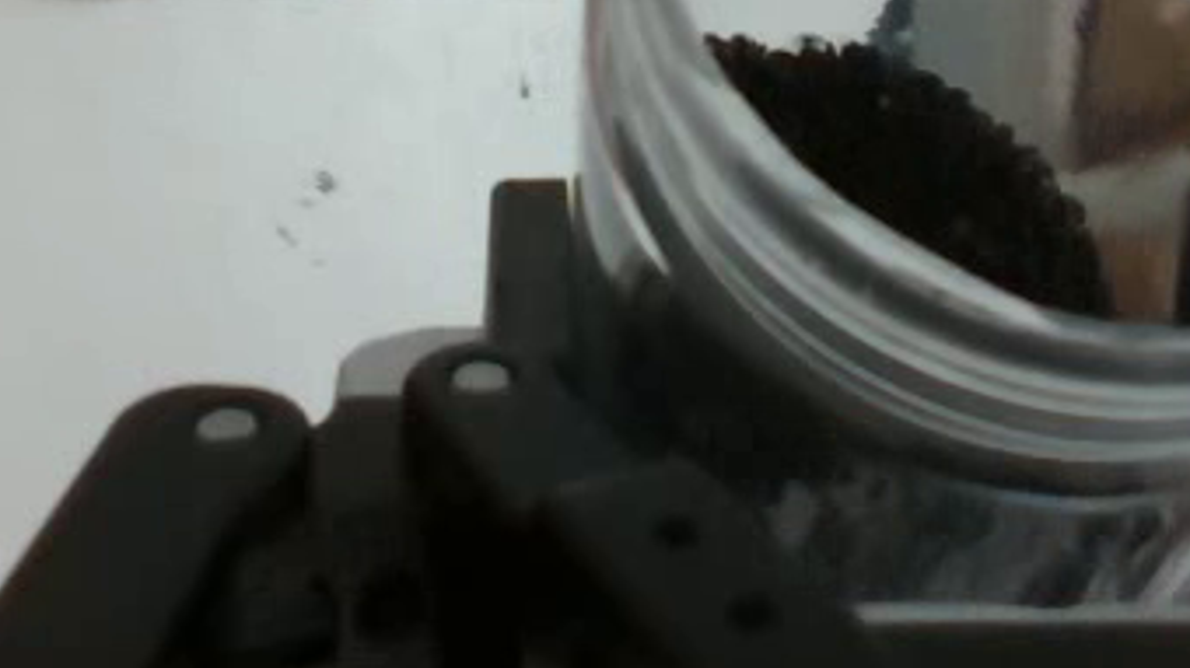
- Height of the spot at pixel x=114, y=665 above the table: 225 mm.
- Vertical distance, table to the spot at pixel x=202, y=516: 220 mm.
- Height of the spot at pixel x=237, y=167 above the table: 0 mm.
